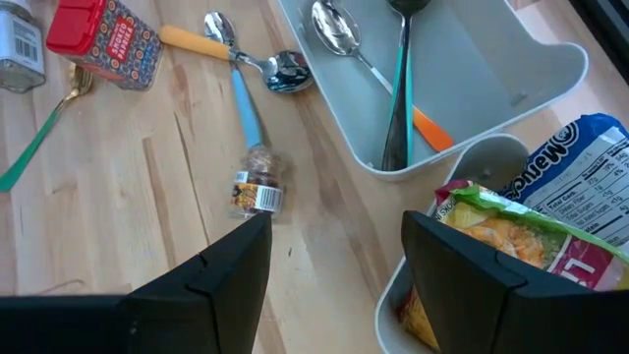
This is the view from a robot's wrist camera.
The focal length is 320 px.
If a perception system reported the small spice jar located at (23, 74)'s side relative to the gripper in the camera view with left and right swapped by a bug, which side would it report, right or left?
Right.
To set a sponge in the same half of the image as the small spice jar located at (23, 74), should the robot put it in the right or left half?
Left.
